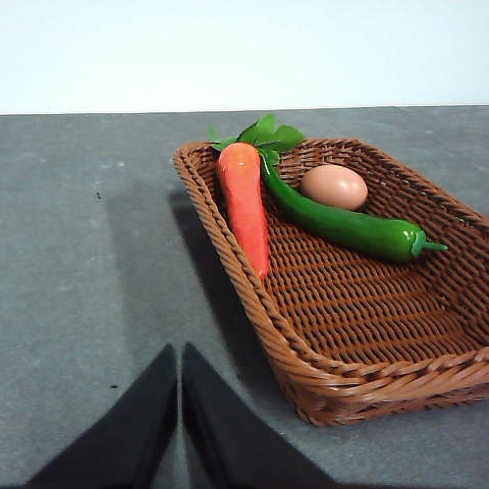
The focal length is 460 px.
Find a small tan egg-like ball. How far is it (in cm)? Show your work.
Position in the image: (333, 186)
Endpoints: (303, 178), (366, 193)
Apparent size = √((366 − 303)² + (193 − 178)²) = 65 px
True size ≈ 5.7 cm
Distance from the camera = focal length × true size / apparent size = 460 × 5.7 / 65 = 40.3 cm
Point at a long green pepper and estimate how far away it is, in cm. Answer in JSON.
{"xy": [341, 224], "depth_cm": 37.1}
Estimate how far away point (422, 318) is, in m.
0.313
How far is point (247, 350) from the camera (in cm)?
29.6
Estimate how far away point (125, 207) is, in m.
0.456
